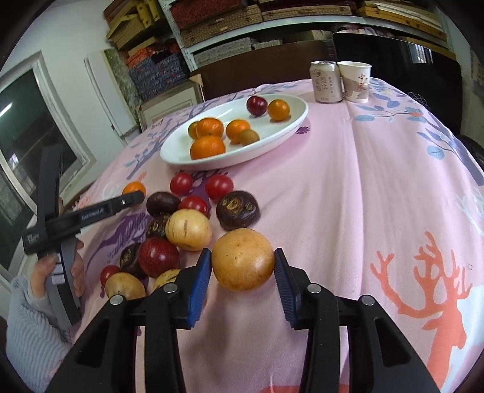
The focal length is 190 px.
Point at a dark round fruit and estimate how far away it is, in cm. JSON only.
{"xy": [237, 210], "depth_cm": 16.2}
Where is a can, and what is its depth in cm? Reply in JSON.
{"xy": [325, 73], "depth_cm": 26.9}
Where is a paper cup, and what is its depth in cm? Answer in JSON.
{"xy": [355, 74], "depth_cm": 23.9}
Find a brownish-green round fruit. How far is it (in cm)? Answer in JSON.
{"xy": [242, 255], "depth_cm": 10.7}
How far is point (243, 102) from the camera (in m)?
0.367
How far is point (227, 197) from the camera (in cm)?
17.4
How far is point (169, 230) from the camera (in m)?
0.144
